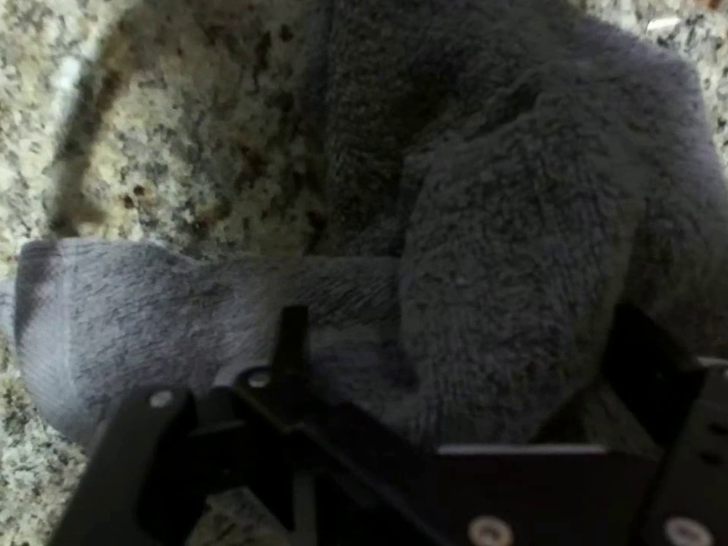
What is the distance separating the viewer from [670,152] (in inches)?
5.92

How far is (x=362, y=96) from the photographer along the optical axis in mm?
173

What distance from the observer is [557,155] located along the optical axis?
14.0 centimetres

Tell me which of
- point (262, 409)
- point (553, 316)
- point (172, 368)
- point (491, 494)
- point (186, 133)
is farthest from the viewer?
point (186, 133)

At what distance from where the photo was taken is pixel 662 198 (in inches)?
5.72

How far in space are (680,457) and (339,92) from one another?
135 millimetres

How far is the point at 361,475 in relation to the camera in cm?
8.2

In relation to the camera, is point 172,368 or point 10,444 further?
point 10,444

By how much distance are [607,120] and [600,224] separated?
0.102 ft

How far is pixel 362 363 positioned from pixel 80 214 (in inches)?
4.80

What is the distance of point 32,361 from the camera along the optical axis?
6.35 inches

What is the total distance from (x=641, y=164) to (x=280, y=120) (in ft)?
0.40

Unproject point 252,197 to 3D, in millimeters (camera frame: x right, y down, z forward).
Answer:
(-42, -28, 207)

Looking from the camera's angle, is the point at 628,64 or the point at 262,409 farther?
the point at 628,64

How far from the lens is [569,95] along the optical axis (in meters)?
0.15

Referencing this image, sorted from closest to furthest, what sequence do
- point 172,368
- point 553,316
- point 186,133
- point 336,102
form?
point 553,316 → point 172,368 → point 336,102 → point 186,133

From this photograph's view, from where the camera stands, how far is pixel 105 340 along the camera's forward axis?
15.7cm

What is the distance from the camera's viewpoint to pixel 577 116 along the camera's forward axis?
0.14 metres

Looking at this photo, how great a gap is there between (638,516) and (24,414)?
0.693 feet

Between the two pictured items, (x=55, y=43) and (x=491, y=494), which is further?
(x=55, y=43)

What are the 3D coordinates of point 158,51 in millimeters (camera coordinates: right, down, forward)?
(-71, -77, 192)

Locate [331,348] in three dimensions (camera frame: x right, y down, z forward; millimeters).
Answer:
(-9, 20, 150)

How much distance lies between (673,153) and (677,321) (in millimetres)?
46
